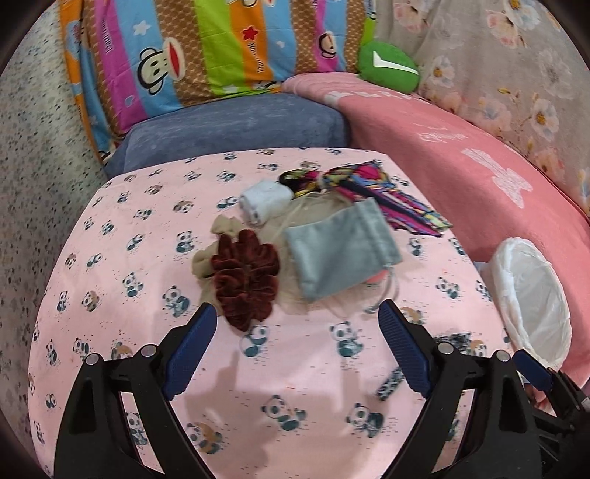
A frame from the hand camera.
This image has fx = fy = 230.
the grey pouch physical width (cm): 9.3
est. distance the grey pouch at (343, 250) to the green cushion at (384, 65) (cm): 120.9
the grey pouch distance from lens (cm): 20.2
